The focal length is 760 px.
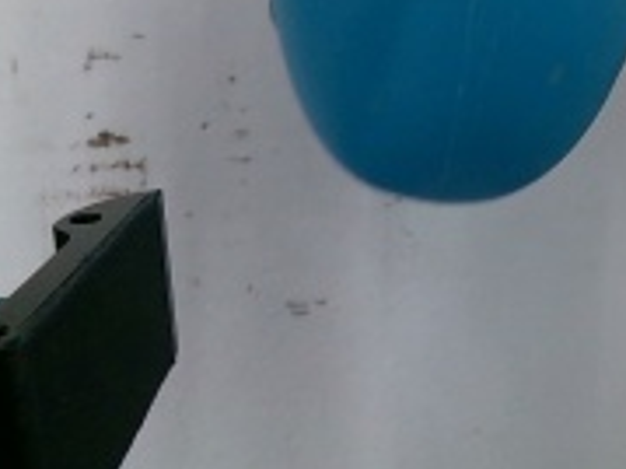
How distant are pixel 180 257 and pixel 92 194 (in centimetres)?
4.3

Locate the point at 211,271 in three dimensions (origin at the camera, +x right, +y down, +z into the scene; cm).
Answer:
(-4.0, 1.5, 31.6)

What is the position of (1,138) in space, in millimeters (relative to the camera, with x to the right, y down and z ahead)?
(-124, -39, 318)

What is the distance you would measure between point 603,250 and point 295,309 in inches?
5.10

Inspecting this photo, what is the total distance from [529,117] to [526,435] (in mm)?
248

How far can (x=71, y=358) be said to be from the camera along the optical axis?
82mm

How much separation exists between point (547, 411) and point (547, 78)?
0.250m

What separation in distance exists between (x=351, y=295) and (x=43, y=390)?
0.241 m

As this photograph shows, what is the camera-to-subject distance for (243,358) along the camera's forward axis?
317 mm

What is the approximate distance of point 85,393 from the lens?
0.277ft

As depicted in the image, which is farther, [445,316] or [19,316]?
[445,316]

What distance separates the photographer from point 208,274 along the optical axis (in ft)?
1.036

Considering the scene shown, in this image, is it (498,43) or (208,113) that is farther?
(208,113)

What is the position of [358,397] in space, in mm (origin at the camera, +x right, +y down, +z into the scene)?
(19, 67, 315)

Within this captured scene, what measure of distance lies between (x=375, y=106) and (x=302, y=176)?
0.216 m

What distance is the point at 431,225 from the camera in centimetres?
30.8

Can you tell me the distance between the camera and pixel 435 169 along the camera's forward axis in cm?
10.0

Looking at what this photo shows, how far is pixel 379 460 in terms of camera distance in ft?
1.038

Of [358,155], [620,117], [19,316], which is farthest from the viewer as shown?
[620,117]

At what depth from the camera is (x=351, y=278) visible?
1.024 feet

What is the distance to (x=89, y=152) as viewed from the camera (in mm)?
316

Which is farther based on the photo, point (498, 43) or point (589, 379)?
point (589, 379)

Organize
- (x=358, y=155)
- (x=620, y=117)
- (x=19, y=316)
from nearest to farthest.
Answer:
(x=19, y=316), (x=358, y=155), (x=620, y=117)
